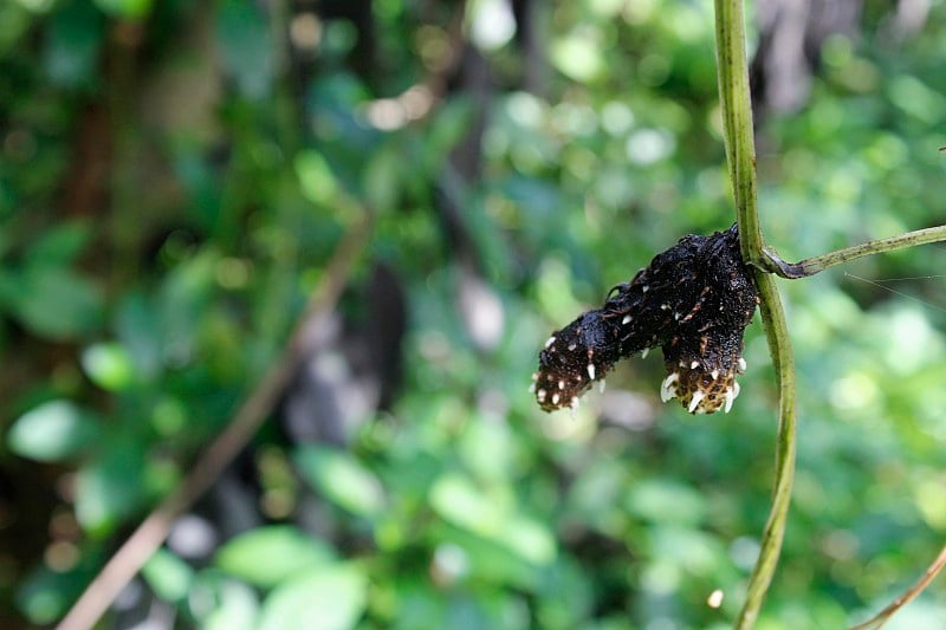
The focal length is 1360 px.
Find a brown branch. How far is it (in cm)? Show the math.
Position in the image: (224, 442)
Edges: (82, 627), (369, 219)
Span in the image = √((369 − 82)² + (627 − 219)²) = 499 px
Real span ≈ 38.8 cm
Distance from the camera = focal length × real span / span in the image = 1360 × 38.8 / 499 = 105.7 cm
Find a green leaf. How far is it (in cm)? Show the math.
Position in the image: (271, 554)
Edges: (215, 559), (330, 550)
Span in the image = √((330 − 215)² + (559 − 550)²) = 115 px
Real span ≈ 8.2 cm
Distance from the camera = focal length × real span / span in the image = 1360 × 8.2 / 115 = 97.0 cm
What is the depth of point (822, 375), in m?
1.212
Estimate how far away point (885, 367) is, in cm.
130.8
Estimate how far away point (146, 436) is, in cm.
105.8
